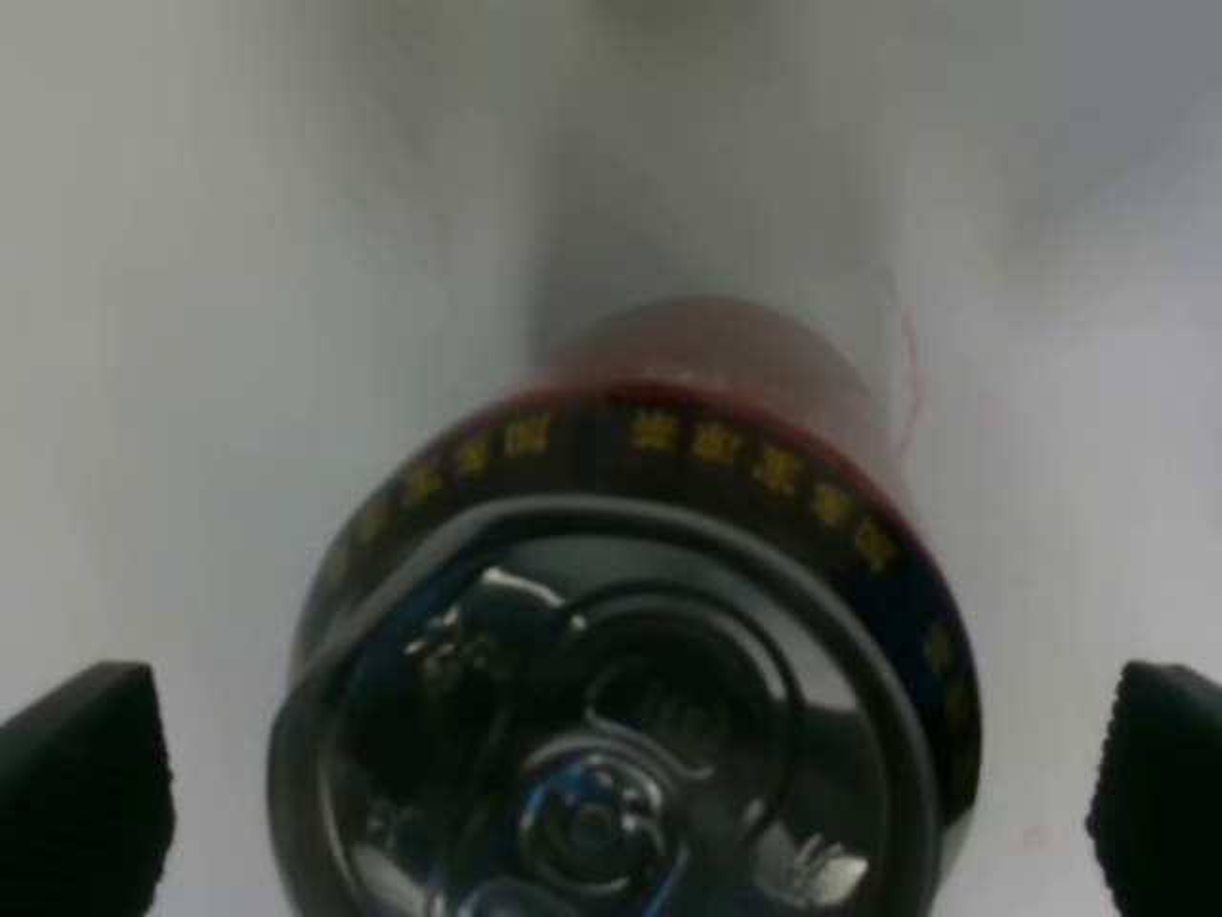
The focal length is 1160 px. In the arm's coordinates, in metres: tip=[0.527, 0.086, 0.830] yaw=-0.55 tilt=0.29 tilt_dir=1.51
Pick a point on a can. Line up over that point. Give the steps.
Can: pixel (631, 633)
Where the gripper would land: (639, 749)
Gap right in the image ≈ 0.001 m
Gap up in the image ≈ 0.021 m
Image right, in the arm's axes = (cos(yaw), sin(yaw)) = (cos(-0.55), sin(-0.55)) = (0.853, -0.523)
Image up, in the arm's axes = (-sin(yaw), cos(yaw)) = (0.523, 0.853)
Move = gap right × image right + gap up × image up = 0.001 × (0.853, -0.523) + 0.021 × (0.523, 0.853) = (0.012, 0.017) m
Goal = tip + move = (0.527, 0.086) + (0.012, 0.017) = (0.539, 0.103) m
Length of the move = √(0.012² + 0.017²) = 0.021 m
Lined up already (within 0.02 m)? 0.021 ≥ 0.02, so no
